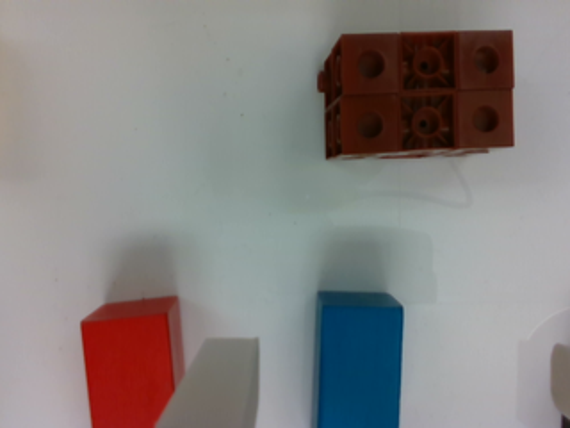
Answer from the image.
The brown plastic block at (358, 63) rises 3.8 cm from the table.
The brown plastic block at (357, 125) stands 3.8 cm high.
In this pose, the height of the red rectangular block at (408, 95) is 3.8 cm.
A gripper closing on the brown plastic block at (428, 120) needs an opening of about 1.7 cm.
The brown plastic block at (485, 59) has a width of 1.8 cm.
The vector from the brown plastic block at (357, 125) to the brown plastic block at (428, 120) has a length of 2.4 cm.
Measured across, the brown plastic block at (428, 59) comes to 1.7 cm.
